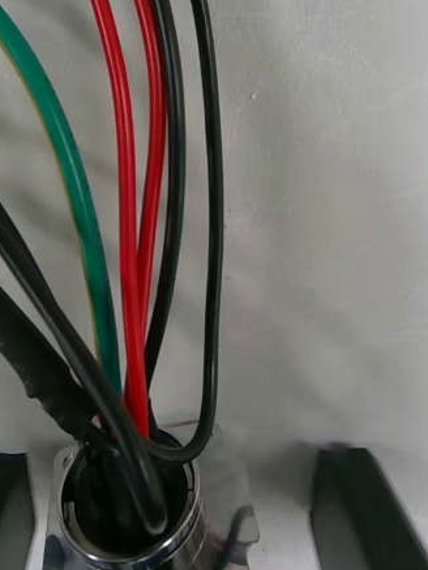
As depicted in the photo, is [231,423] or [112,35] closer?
[112,35]

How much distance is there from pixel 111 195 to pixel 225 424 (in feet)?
0.162

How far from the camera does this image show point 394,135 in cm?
8.4

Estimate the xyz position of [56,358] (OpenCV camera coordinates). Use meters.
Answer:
(-0.027, 0.013, 0.089)

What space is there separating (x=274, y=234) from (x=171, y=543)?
0.182ft

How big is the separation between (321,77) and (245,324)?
44 millimetres

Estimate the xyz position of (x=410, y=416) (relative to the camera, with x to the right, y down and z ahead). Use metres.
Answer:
(0.037, 0.025, 0.102)

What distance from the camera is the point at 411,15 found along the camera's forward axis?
77 mm

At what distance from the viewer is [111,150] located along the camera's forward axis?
0.084 meters

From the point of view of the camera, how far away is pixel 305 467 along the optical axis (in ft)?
0.347

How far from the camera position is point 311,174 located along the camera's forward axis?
8.6 centimetres

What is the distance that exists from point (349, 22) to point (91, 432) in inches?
3.16

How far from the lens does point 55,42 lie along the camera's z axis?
0.257ft

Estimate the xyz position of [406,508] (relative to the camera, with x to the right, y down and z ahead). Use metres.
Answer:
(0.038, 0.044, 0.108)

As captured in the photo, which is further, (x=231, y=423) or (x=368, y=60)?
(x=231, y=423)

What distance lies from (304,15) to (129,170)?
0.121 feet

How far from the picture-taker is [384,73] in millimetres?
80

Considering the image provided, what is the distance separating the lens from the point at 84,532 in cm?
9.3

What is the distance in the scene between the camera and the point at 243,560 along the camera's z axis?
0.100 metres

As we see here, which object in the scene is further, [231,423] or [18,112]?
[231,423]

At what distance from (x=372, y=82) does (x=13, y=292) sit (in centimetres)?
7.3
